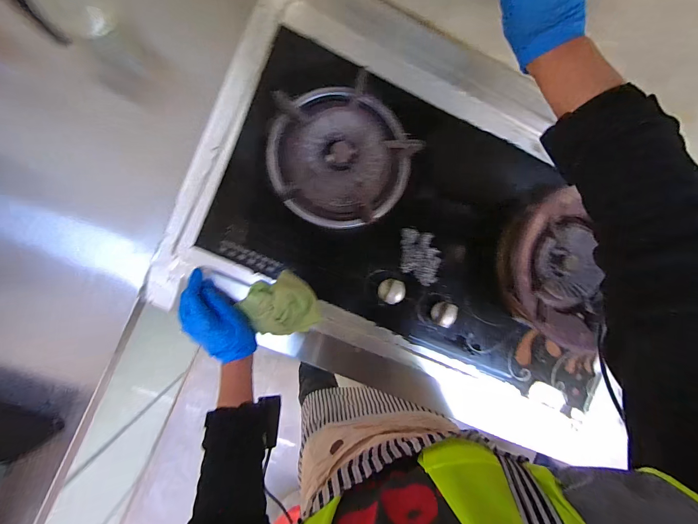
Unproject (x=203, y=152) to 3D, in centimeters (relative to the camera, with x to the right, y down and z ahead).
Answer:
(-21.0, -15.7, 46.6)

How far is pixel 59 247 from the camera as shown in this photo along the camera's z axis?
662 mm

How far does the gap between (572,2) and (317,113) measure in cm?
29.2

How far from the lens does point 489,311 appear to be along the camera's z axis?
0.532 meters

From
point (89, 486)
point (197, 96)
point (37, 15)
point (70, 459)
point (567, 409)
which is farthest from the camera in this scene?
point (89, 486)

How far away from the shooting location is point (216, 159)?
0.467m

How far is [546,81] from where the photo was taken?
31.9cm

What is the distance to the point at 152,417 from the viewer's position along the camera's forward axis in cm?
96.5

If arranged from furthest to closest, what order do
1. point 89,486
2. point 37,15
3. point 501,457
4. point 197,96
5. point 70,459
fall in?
point 89,486
point 197,96
point 70,459
point 37,15
point 501,457

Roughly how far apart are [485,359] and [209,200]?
19.47 inches

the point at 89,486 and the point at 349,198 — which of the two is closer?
the point at 349,198

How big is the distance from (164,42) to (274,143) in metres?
0.301

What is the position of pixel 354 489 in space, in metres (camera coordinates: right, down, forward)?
(0.004, 0.193, 0.271)

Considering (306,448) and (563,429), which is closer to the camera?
(563,429)

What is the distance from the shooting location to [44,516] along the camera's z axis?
0.474 meters

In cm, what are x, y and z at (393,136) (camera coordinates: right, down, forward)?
(6.9, -19.4, 49.8)

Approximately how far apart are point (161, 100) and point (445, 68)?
1.657ft

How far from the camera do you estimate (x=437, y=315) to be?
1.633 ft

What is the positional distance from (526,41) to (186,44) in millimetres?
555

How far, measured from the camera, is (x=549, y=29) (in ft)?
1.014

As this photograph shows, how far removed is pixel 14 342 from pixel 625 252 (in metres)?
0.834

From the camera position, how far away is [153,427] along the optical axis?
3.207ft

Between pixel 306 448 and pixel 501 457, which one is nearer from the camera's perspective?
pixel 501 457
